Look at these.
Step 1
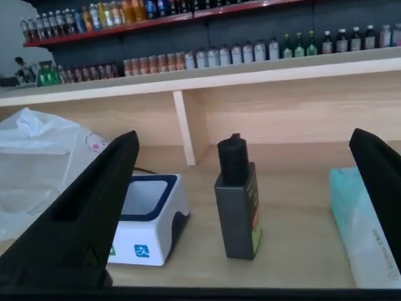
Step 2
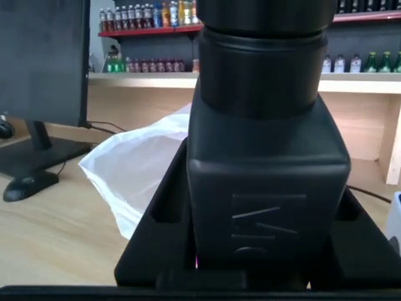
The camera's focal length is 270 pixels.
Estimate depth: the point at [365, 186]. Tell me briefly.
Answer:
About 18.8 inches from the camera.
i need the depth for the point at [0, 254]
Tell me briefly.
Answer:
About 15.9 inches from the camera.
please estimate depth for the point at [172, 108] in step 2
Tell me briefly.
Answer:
About 27.4 inches from the camera.
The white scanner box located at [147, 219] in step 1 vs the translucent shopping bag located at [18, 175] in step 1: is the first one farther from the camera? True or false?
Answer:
false
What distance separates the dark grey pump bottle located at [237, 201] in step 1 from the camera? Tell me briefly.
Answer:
11.4 inches from the camera.
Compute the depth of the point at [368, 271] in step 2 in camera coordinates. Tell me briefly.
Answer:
Estimated at 2.5 inches.
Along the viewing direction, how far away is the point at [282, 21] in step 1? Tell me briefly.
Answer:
That's 74.4 inches.
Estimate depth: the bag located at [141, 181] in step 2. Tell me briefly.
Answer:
Looks like 16.8 inches.
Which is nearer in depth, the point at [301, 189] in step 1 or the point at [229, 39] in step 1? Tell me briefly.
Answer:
The point at [301, 189] in step 1 is closest.
